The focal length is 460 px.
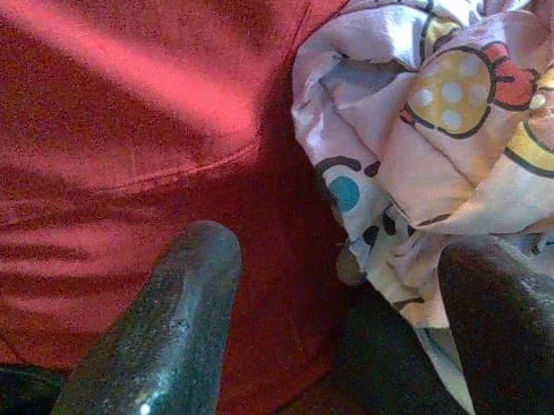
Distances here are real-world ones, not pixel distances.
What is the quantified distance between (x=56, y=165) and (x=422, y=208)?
0.16 m

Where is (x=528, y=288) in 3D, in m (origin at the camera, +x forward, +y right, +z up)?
(0.070, 0.040, -0.013)

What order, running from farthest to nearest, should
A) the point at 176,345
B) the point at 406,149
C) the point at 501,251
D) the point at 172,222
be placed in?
the point at 172,222
the point at 406,149
the point at 501,251
the point at 176,345

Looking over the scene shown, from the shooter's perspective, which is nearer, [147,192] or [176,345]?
[176,345]

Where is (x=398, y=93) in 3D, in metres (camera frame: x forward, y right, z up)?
(0.246, 0.065, 0.062)

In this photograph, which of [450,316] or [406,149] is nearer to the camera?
[450,316]

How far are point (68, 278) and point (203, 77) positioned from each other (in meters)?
0.12

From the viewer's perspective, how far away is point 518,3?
0.26 metres

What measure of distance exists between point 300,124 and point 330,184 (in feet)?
0.13

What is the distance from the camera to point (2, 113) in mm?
158

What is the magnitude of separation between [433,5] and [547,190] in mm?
130

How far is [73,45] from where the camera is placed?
15.4cm

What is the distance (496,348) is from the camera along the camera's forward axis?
73 mm

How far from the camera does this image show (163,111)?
0.20m

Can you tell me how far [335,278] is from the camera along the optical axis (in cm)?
44.6

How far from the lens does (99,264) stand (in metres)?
0.24

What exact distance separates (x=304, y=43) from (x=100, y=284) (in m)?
0.18

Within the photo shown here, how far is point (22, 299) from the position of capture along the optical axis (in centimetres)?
23.3

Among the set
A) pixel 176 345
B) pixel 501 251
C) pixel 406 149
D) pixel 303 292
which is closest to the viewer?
pixel 176 345

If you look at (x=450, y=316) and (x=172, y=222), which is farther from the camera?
(x=172, y=222)

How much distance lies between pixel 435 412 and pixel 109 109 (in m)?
0.31

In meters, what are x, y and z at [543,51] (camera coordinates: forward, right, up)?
(0.211, 0.126, 0.074)

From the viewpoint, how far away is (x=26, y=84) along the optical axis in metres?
0.15
